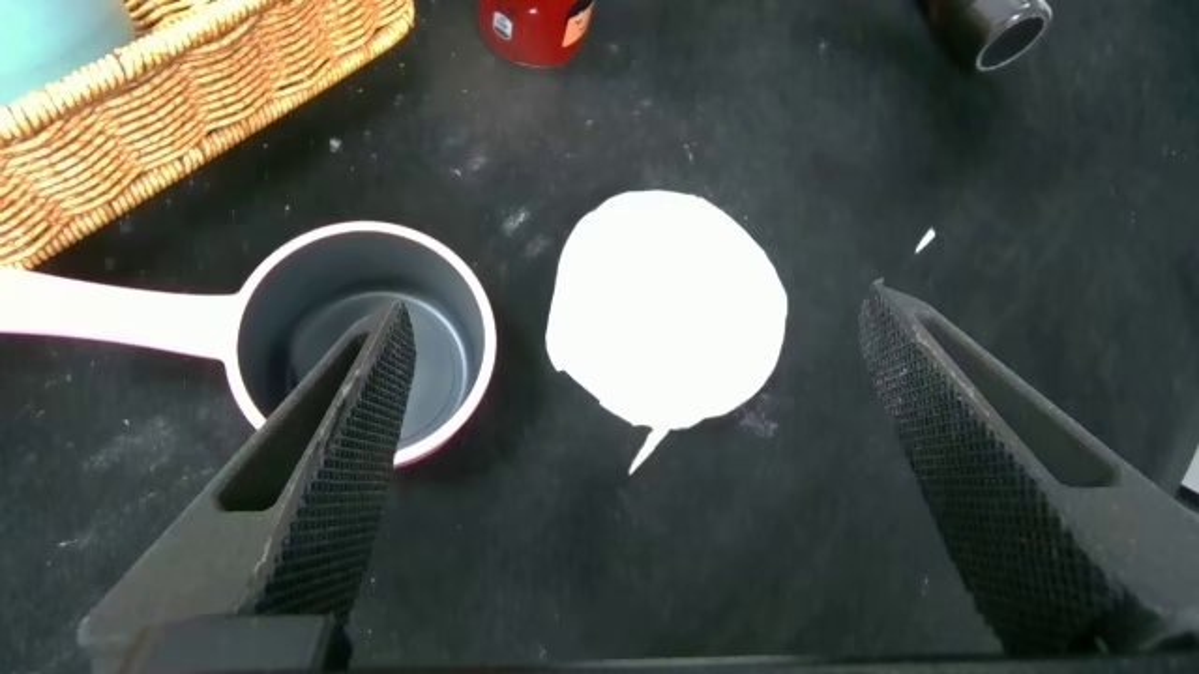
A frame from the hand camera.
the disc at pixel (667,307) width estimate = 10.4cm
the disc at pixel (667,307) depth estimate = 25.8cm
